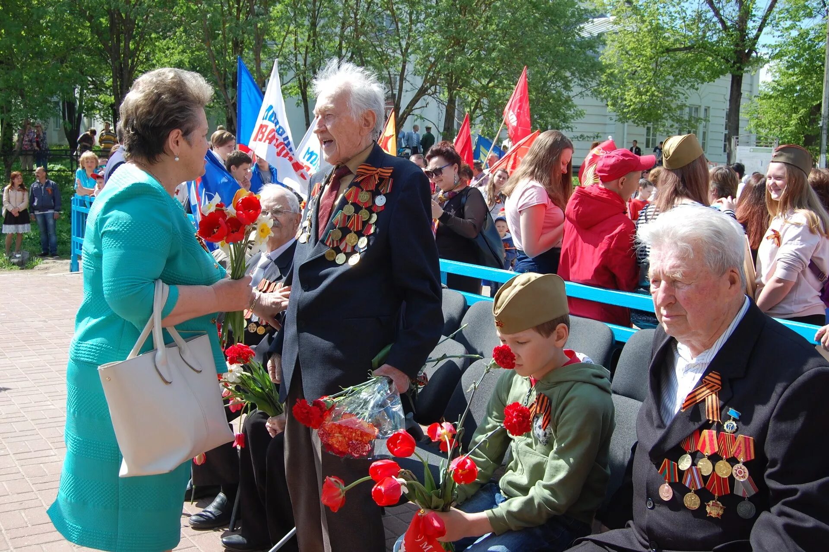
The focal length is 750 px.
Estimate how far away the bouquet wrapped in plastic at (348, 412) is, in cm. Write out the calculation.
Endpoints: (299, 422), (398, 392)
Real size ~ 34.3 cm
Size in pixels = sqrt((398 - 299)**2 + (422 - 392)**2) = 103 px
Distance = focal length * real size / size in pixels = 750 * 34.3 / 103 = 249.8 cm
